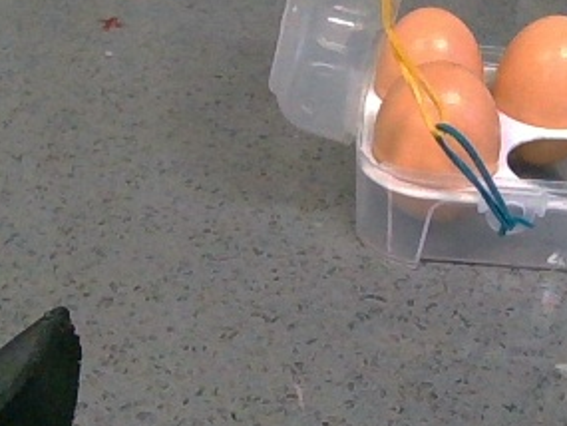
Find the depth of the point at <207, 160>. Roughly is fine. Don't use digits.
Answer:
thirty-two centimetres
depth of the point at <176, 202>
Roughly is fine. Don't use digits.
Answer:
twenty-nine centimetres
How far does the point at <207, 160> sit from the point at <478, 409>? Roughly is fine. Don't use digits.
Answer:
fifteen centimetres
